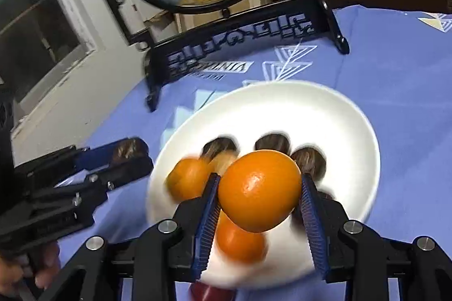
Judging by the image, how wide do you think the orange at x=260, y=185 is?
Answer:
Close to 3.9 centimeters.
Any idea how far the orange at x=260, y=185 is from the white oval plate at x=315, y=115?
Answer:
About 21.4 centimeters, straight-line.
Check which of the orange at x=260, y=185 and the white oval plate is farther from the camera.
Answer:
Looks like the white oval plate.
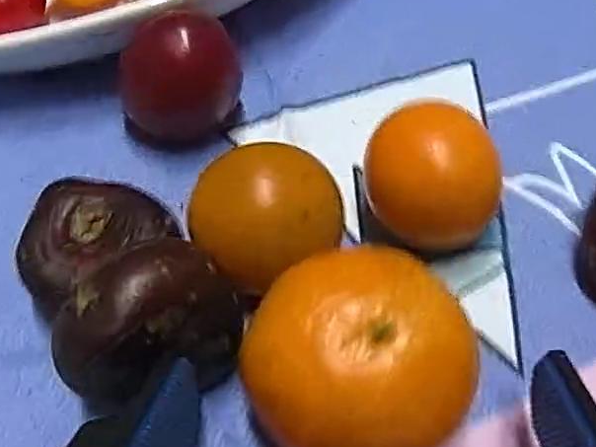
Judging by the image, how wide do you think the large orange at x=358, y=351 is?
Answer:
Close to 4.4 centimeters.
